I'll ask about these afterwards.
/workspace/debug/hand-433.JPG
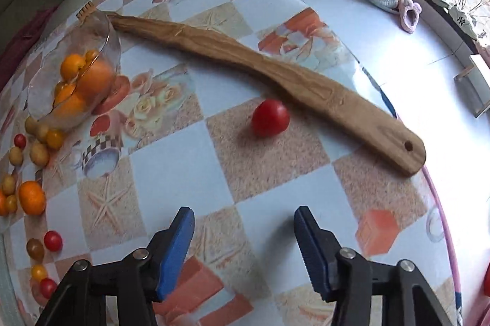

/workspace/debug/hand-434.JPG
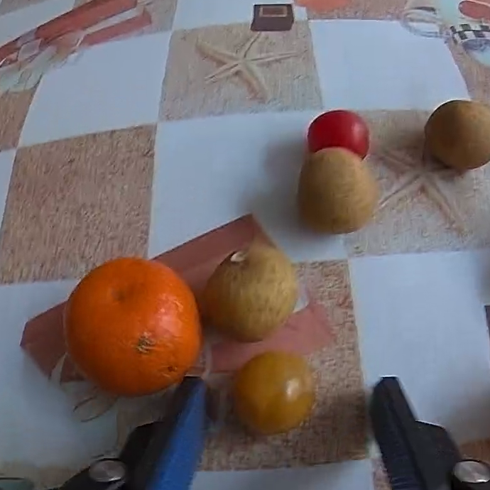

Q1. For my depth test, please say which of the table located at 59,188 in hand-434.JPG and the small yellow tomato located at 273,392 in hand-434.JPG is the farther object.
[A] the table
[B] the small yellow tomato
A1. A

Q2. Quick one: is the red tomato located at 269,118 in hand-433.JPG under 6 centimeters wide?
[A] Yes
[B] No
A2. A

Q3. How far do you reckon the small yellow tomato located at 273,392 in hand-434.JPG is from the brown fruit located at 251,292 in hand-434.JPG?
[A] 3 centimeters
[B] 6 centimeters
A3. A

